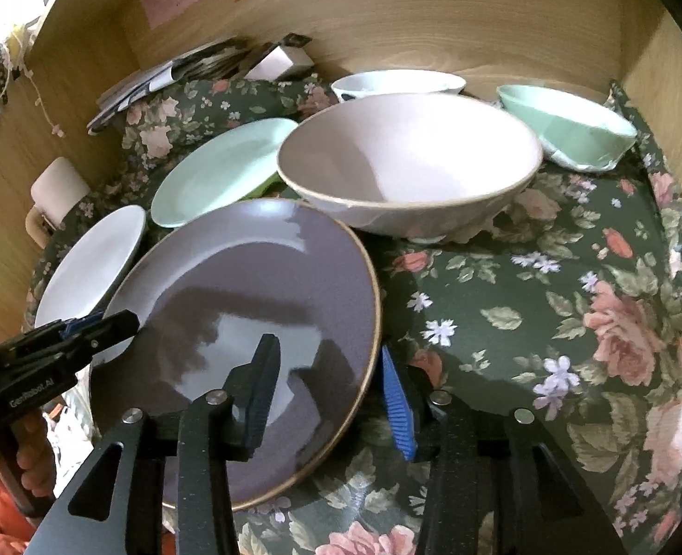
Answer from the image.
Query: Is the point at [372, 64] or is the tablecloth seen at [543, 319] the farther one from the camera?
Result: The point at [372, 64].
Query: What's the distance from my viewpoint to the point at [278, 207]?
Result: 18.0 centimetres.
Query: What's farther from the viewpoint: the point at [254, 141] or the point at [303, 215]?
Result: The point at [254, 141].
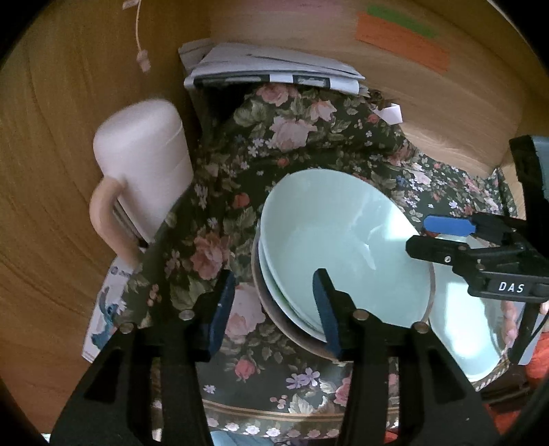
Query: Is the pale green bowls seen at [343, 247] or is the pink lidded jug seen at [144, 165] the farther one from the camera?
Result: The pale green bowls.
Query: What's the distance from my viewpoint to the point at [250, 229]?
Result: 22.5 centimetres.
Query: What's farther from the viewpoint: the point at [119, 167] or the point at [163, 294]?
Result: The point at [163, 294].
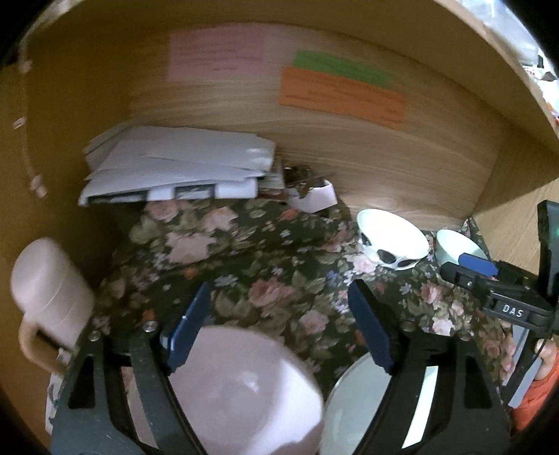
Query: Is the white patterned bowl seen at [391, 238] or is the point at [278, 165] the farther one from the camera?
Result: The white patterned bowl seen at [391, 238].
Query: What's the distance from my viewpoint to the wooden back wall seen at [384, 168]?
Result: 34.4 centimetres.
Query: What's farther from the viewpoint: the pale green bowl seen at [458, 246] or the pink bowl seen at [244, 389]?
Result: The pale green bowl.
